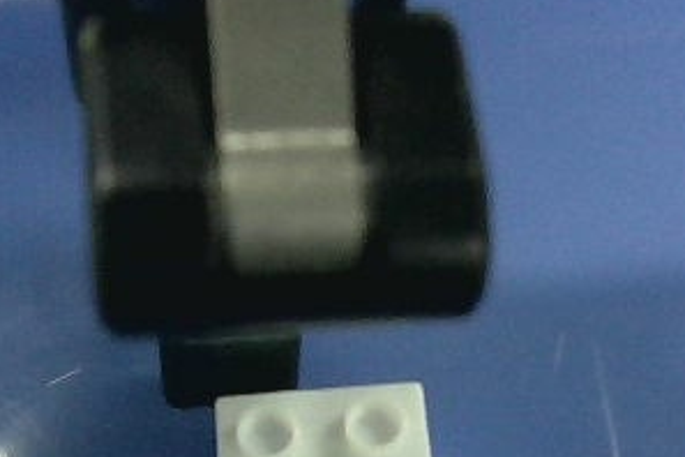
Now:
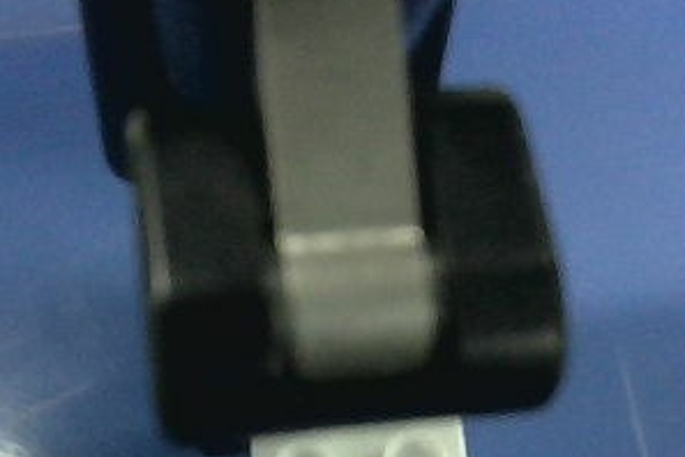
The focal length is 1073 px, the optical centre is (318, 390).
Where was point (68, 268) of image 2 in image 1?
[54, 234]
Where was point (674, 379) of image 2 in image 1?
[647, 360]
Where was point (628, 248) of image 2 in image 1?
[606, 230]
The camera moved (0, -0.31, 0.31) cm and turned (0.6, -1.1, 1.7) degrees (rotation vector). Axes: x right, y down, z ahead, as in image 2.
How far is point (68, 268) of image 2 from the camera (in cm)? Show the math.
Same point in image 1: (54, 234)
Lens distortion: small
Corrected for the turn = (54, 234) rotated by (-0.6, 1.1, -1.7) degrees = (72, 254)
Parallax in y = 254 - 268 = -14 px
Pixels from centre = 254 - 390 = -136 px
Depth = (focal length * move down - pixels from centre * move ahead) / parallax = (1073 * (-0.31) - (-136) * 0.31) / (-14) = (-332.63 - (-42.16)) / (-14) = -290.47 / (-14) = 20.7 cm
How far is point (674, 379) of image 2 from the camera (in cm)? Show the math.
Same point in image 1: (647, 360)
Lens distortion: small
Corrected for the turn = (647, 360) rotated by (-0.6, 1.1, -1.7) degrees = (669, 361)
Parallax in y = 361 - 379 = -18 px
Pixels from centre = 361 - 390 = -29 px
Depth = (focal length * move down - pixels from centre * move ahead) / parallax = (1073 * (-0.31) - (-29) * 0.31) / (-18) = (-332.63 - (-8.99)) / (-18) = -323.64 / (-18) = 18.0 cm
